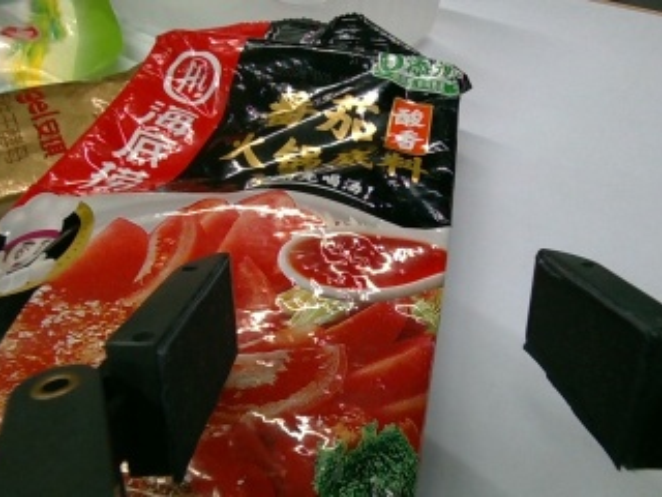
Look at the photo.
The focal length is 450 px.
Which object, the spot at column 400, row 75 or the spot at column 131, row 429, has more distance to the camera?
=> the spot at column 400, row 75
Distance to the spot at column 230, row 191 exceeds distance to the spot at column 201, row 282 by how much (inches)?
=> 2.5 in
If I drew a straight line from the spot at column 400, row 75 to the spot at column 230, row 191, how long would it be (inches)?
=> 3.9 in
Who's farther from the camera here, the spot at column 574, row 437 or the spot at column 305, row 433?
=> the spot at column 574, row 437
What distance separates the spot at column 201, row 282 from the spot at column 574, row 437 (inches)?
=> 4.6 in
